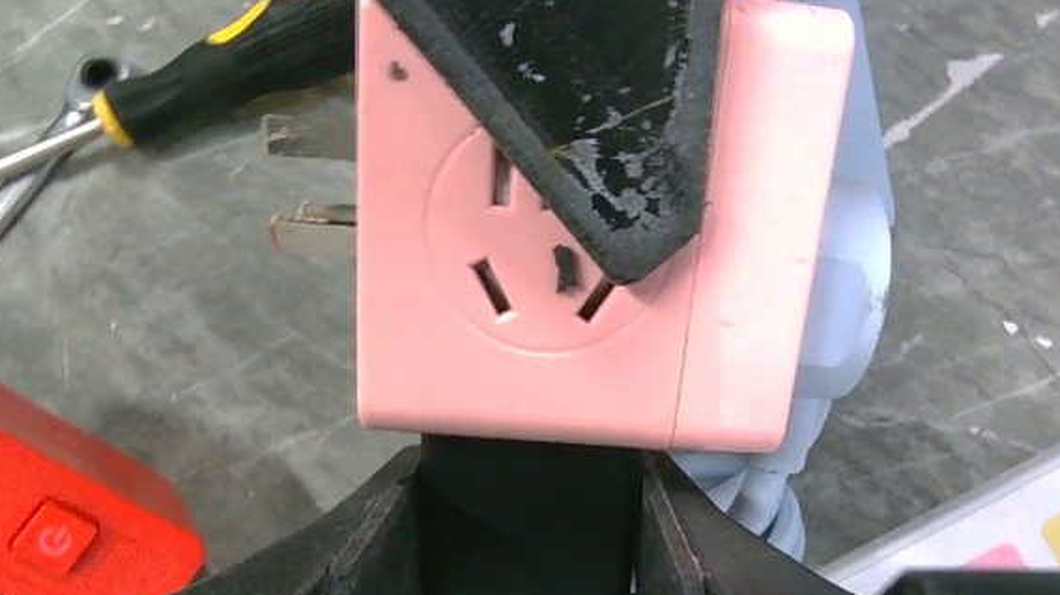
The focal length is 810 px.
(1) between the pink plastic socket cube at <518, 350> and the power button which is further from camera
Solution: As for the pink plastic socket cube at <518, 350> and the power button, the farther away is the power button.
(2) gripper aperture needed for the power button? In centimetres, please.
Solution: The width across the power button works out to 1.2 cm.
